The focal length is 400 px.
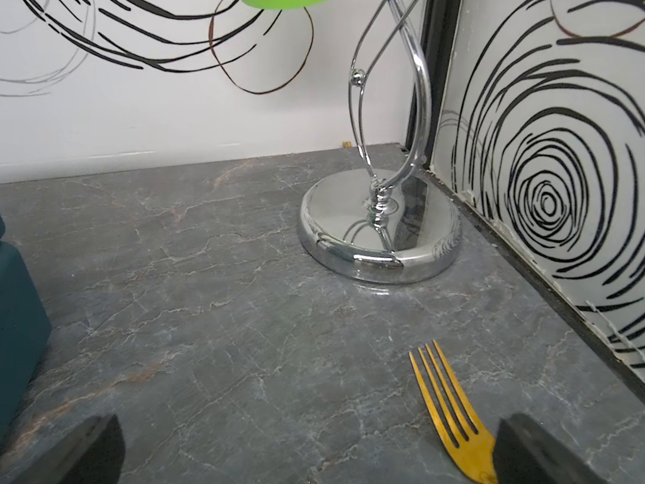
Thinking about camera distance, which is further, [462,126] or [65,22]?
[462,126]

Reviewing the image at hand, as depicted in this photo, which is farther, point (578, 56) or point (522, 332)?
point (578, 56)

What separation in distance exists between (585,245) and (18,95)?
586 mm

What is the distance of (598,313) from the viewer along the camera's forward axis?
1.112ft

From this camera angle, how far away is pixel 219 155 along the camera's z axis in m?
0.505

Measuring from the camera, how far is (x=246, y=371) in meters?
0.251

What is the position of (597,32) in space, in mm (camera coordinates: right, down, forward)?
(213, -153, 303)

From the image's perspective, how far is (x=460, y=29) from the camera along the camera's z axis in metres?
0.466

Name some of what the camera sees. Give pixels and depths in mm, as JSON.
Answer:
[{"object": "gold fork", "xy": [452, 408], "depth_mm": 233}]

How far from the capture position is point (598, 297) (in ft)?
1.106

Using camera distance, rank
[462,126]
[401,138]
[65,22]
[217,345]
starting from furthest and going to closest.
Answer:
1. [401,138]
2. [462,126]
3. [65,22]
4. [217,345]

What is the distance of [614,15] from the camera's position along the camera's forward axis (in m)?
0.289

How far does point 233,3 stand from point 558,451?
47.2 centimetres

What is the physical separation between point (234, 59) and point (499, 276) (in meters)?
0.361

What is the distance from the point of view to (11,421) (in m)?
0.222

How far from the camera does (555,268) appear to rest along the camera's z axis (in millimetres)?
377

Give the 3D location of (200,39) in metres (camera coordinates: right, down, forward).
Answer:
(-0.142, -0.219, 0.434)

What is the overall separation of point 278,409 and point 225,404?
1.23 inches
